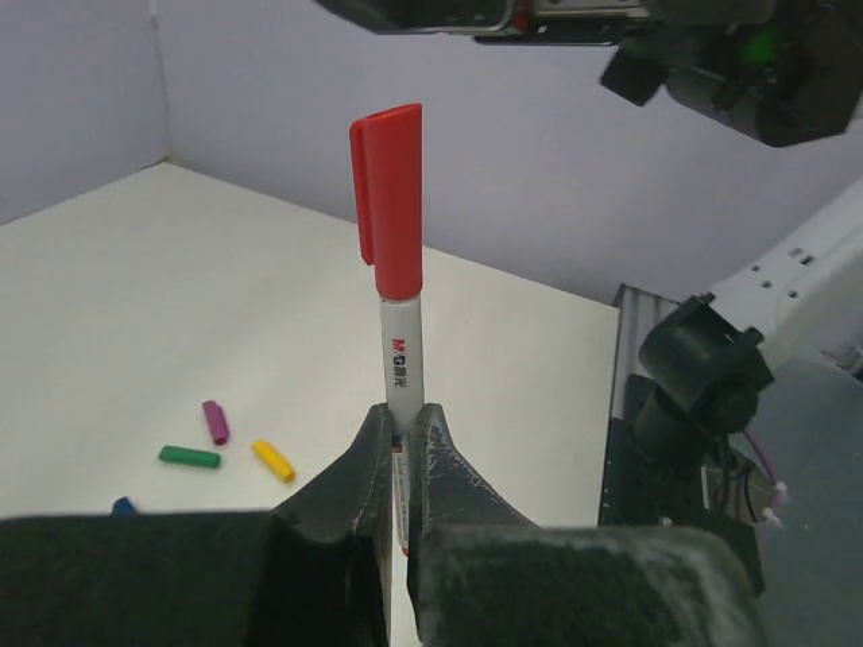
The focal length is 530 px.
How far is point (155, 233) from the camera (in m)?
0.641
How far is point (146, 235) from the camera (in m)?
0.635
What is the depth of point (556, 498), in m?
0.425
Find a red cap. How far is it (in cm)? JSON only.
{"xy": [384, 138], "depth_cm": 10.4}
